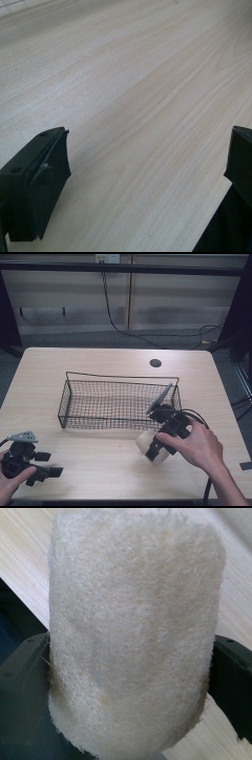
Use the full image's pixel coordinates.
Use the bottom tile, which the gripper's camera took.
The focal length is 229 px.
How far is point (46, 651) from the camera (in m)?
0.089
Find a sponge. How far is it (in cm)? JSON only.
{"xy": [131, 629], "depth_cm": 6.5}
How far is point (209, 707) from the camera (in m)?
0.197
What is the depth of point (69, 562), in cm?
6.5
